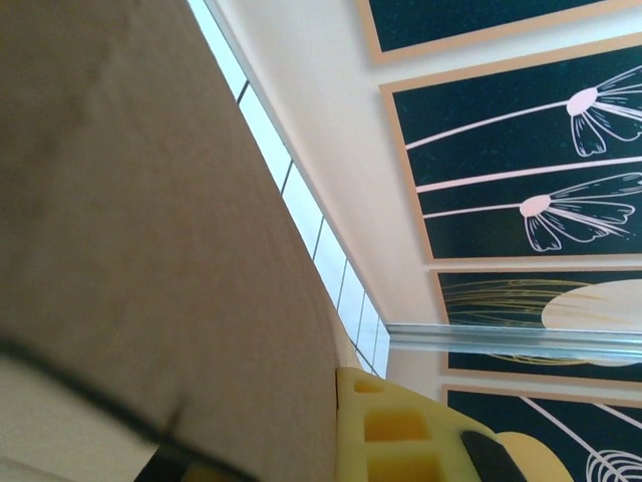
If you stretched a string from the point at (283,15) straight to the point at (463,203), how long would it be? In the real scene, the point at (283,15) and the point at (463,203) are separated by 303mm, point to point.
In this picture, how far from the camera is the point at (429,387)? The image puts the point at (429,387) at a depth of 788mm.
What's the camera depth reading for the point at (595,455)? From the viewpoint of this photo, the point at (595,455) is 643mm away.
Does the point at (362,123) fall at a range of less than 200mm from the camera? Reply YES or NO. NO
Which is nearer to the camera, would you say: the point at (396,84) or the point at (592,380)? Between the point at (396,84) and the point at (592,380), the one closer to the camera is the point at (396,84).
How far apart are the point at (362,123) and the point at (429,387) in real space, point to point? The distance from the point at (362,123) to the point at (429,387) is 581mm.
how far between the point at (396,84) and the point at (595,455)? In the real scene, the point at (396,84) and the point at (595,455) are separated by 679mm, point to point.
